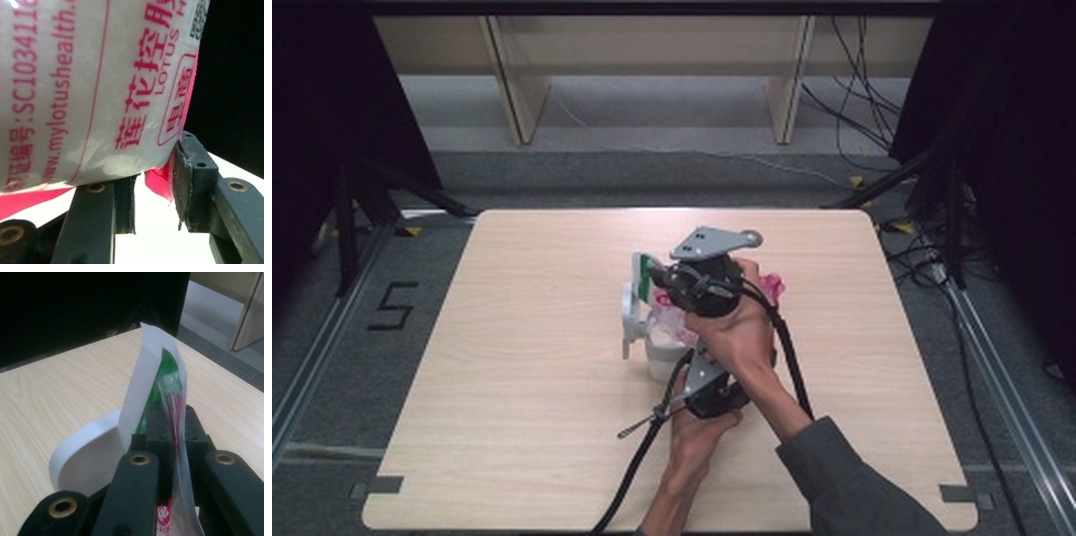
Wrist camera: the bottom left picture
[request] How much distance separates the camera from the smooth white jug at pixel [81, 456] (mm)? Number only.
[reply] 134
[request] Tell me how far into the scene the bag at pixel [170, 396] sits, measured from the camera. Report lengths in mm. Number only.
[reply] 95
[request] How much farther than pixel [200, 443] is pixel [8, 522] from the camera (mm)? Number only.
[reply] 187
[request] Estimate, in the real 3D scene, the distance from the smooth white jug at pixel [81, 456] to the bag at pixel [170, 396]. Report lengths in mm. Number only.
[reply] 66
